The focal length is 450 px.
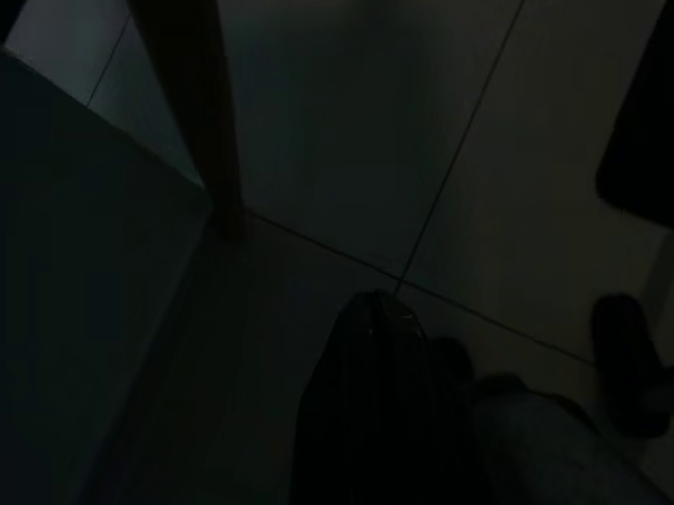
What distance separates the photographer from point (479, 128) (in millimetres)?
663

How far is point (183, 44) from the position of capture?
10.31 inches

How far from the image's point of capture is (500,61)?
0.674 m

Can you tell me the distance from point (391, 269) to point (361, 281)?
0.047 meters

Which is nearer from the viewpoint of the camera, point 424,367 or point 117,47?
point 424,367

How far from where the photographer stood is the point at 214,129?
14.09 inches

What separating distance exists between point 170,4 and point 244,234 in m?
0.442

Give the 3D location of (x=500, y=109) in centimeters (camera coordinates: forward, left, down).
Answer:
(66.5, -24.5, -21.5)

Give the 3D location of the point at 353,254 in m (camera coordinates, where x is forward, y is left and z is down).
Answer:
(0.652, -0.024, 0.003)

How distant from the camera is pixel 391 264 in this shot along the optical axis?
64.7 centimetres

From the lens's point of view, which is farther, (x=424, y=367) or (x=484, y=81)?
(x=484, y=81)

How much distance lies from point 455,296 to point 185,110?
453 millimetres

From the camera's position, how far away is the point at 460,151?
25.97 inches

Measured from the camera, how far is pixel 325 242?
2.150ft

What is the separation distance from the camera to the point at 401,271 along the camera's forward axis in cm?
64.6

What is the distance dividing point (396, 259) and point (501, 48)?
36.3cm

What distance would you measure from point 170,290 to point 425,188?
380 mm

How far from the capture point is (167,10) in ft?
0.775

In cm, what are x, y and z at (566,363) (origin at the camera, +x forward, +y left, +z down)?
(62.3, -32.5, 15.7)
